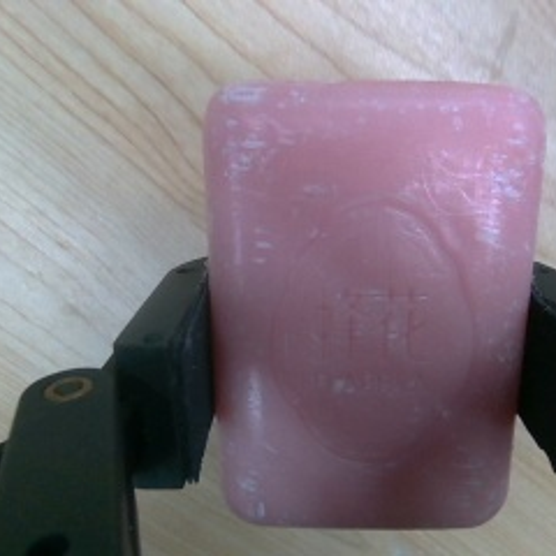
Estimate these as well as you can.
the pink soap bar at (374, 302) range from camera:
7.7cm
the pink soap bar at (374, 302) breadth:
5.0cm
